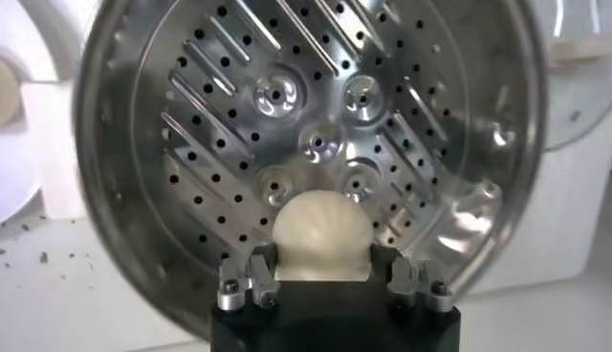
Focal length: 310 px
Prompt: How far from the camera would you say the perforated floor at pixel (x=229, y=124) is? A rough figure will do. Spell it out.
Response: Twenty-four centimetres

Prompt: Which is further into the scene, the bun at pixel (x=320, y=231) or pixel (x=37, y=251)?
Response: Pixel (x=37, y=251)

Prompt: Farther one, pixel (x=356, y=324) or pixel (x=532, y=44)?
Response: Pixel (x=532, y=44)

